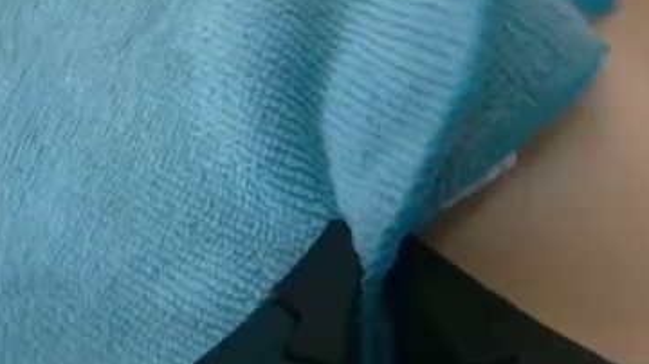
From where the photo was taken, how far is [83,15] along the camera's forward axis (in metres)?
0.130

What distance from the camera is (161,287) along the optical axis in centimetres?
11.6

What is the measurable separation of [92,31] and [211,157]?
0.044 metres

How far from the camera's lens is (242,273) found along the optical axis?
4.41 inches

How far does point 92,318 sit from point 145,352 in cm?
1.4

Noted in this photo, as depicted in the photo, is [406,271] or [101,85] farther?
[101,85]

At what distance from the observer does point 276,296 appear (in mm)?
77

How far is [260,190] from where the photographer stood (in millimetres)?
113

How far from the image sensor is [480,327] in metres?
0.069

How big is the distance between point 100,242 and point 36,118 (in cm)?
3.3

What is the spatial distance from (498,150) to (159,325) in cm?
7.3

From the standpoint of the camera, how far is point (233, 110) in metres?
0.115

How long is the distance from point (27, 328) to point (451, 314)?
0.092 m

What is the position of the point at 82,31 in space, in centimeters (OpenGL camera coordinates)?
(-5.5, 3.4, -13.0)

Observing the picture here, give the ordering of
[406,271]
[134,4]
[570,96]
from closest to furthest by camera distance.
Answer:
[406,271]
[570,96]
[134,4]

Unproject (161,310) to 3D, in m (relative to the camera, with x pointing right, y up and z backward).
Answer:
(-0.032, -0.025, -0.115)

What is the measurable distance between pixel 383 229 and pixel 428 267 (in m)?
0.016

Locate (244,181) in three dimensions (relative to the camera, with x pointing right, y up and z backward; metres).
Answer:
(-0.016, 0.000, -0.113)

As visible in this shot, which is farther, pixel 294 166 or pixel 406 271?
pixel 294 166

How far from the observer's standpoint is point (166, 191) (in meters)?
0.118

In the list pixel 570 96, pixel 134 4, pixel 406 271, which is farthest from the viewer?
pixel 134 4

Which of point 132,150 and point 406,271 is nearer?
point 406,271

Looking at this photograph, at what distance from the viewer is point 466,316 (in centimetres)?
7.1
